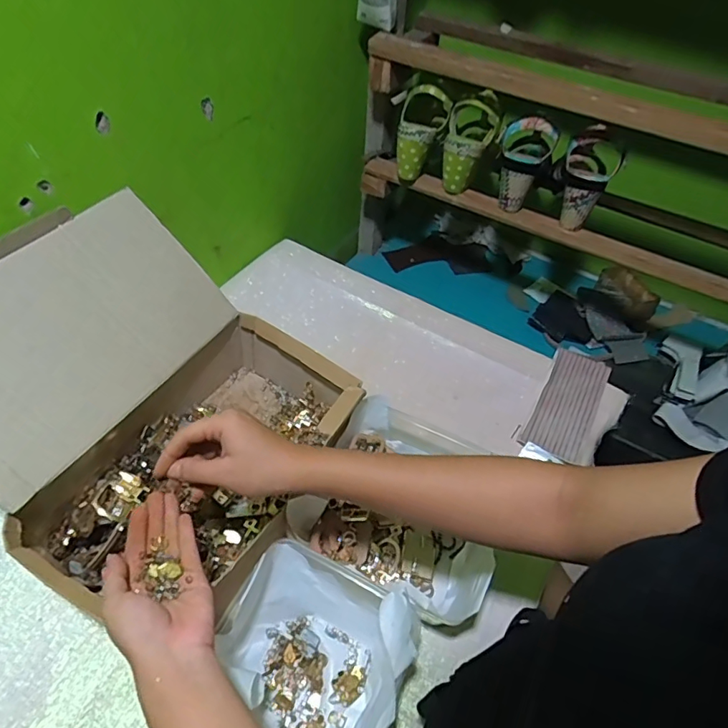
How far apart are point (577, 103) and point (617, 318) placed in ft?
1.589

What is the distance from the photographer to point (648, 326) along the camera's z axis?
1.047m

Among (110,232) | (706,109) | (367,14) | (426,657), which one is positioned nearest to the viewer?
(426,657)

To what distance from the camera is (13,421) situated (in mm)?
472

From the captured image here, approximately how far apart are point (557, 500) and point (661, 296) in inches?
35.83

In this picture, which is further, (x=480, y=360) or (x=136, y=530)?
(x=480, y=360)

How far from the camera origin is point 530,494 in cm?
37.0

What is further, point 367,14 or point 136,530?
point 367,14

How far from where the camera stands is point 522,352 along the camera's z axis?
763 millimetres

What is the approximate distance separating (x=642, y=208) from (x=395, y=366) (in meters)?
0.552

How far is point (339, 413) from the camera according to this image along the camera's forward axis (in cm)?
55.1

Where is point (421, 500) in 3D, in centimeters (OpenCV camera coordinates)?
(4.4, 10.5, 38.7)

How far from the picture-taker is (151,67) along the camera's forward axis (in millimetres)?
559

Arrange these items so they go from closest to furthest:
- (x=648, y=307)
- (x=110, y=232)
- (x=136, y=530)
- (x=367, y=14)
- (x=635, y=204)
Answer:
(x=136, y=530) < (x=110, y=232) < (x=367, y=14) < (x=635, y=204) < (x=648, y=307)

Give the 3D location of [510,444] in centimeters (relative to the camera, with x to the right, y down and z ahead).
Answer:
(19.7, 10.8, 67.5)

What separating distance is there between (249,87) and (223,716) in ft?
2.316

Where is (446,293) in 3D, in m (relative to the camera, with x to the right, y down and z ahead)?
(0.178, -0.153, 1.090)

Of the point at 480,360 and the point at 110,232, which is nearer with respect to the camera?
the point at 110,232

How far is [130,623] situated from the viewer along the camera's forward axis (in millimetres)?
345

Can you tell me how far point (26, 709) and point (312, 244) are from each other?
0.837 metres

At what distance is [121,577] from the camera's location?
380 mm

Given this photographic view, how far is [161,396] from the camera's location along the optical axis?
584mm

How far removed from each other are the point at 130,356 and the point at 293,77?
0.500 metres
